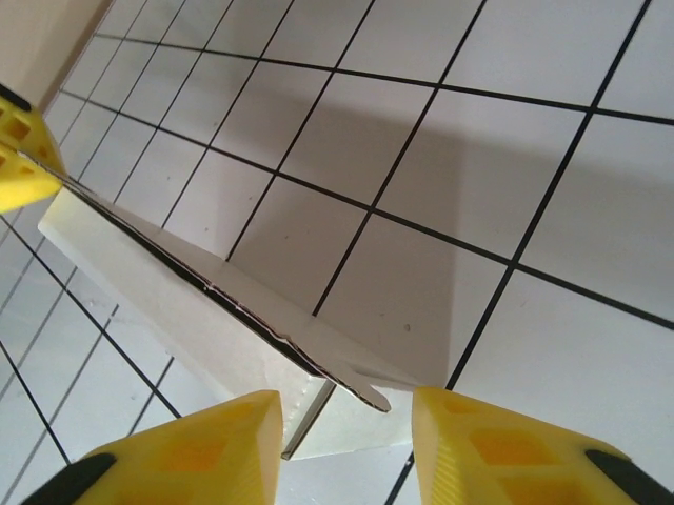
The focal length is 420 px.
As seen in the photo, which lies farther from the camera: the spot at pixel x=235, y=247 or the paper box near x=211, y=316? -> The spot at pixel x=235, y=247.
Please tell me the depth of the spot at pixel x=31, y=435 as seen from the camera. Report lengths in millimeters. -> 390 mm.
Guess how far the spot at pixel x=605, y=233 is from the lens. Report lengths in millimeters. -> 212 mm.
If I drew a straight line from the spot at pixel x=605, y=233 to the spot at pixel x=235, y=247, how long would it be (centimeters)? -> 25.4 cm.
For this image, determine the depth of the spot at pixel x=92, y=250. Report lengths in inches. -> 7.5 in.
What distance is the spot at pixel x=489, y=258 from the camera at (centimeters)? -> 23.7 cm.
